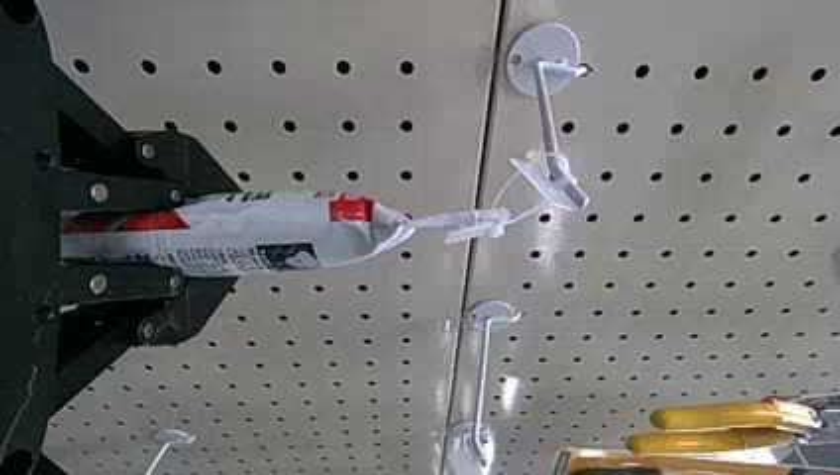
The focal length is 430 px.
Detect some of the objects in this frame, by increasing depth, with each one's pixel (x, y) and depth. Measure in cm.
1. white metal hook: [543, 58]; 19.2 cm
2. white metal hook: [488, 317]; 30.6 cm
3. white metal hook: [169, 438]; 41.0 cm

